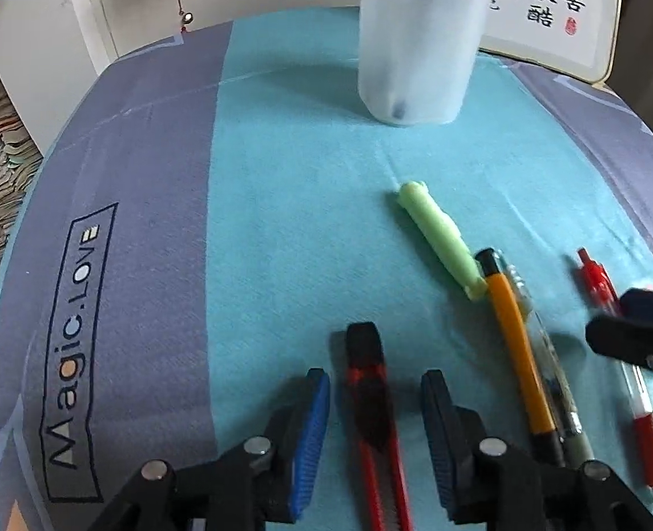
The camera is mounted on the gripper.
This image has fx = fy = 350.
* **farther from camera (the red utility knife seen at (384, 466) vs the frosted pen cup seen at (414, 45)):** The frosted pen cup
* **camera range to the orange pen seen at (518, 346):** 11.5 centimetres
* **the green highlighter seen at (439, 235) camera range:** 14.7 centimetres
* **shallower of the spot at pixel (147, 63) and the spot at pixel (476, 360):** The spot at pixel (476, 360)
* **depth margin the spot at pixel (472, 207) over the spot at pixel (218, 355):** 3.4 centimetres
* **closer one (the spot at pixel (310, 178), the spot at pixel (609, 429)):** The spot at pixel (609, 429)
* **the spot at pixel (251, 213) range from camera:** 17.0 centimetres
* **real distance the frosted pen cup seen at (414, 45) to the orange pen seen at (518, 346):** 15.6 centimetres
